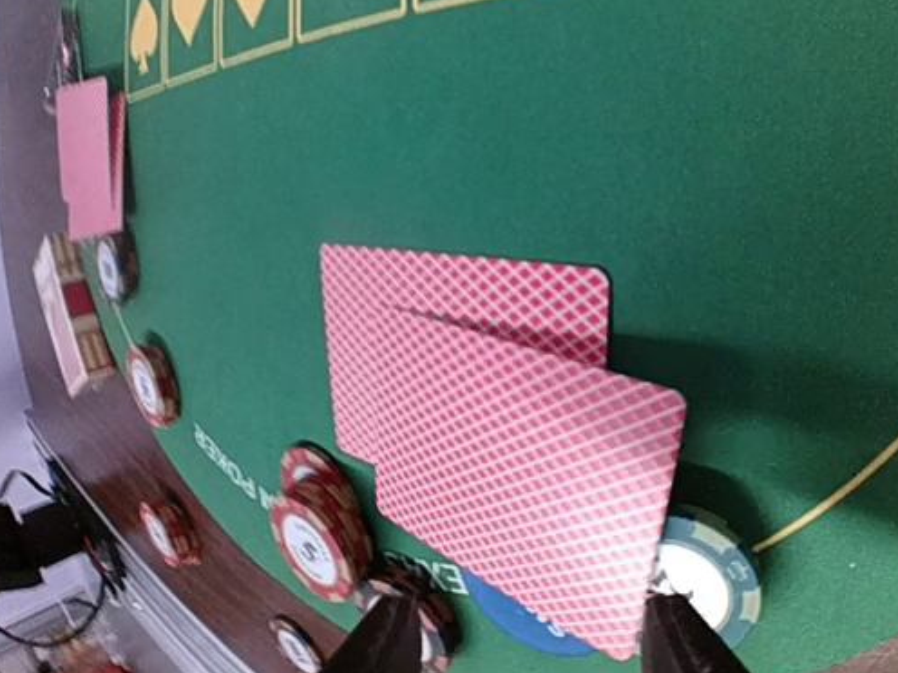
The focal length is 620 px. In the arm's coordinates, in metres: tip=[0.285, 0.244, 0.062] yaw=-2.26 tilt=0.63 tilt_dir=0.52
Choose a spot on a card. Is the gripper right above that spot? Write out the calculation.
Card: pixel (531, 465)
Spot straight below the gripper: (615, 543)
Offset right in the image ≈ -0.022 m
Offset up in the image ≈ 0.011 m
Image right, in the arm's axes = (cos(yaw), sin(yaw)) = (cos(-2.26), sin(-2.26)) = (-0.636, -0.772)
Image up, in the arm's axes = (-sin(yaw), cos(yaw)) = (0.772, -0.636)
Move = offset right · image right + offset up · image up = -0.022 · (-0.636, -0.772) + 0.011 · (0.772, -0.636) = (0.022, 0.010) m
New position = tip + move = (0.285, 0.244) + (0.022, 0.010) = (0.307, 0.254) m
Length of the move = √(0.022² + 0.010²) = 0.024 m
Lined up (within 0.02 m)? 0.024 ≥ 0.02, so no
